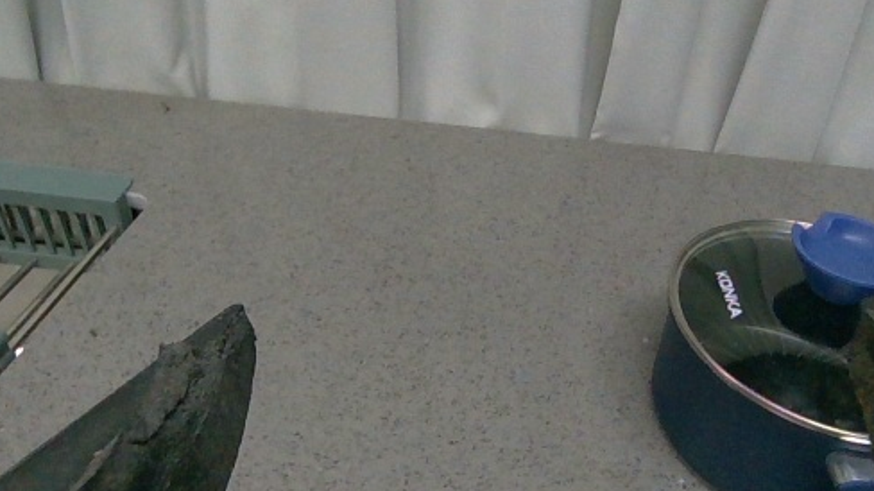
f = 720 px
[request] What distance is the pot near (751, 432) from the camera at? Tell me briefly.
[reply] 0.351m from the camera.
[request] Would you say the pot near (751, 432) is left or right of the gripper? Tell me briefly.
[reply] It's right for the pot near (751, 432).
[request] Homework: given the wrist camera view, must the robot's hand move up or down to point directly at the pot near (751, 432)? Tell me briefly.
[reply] Down, in the camera frame.
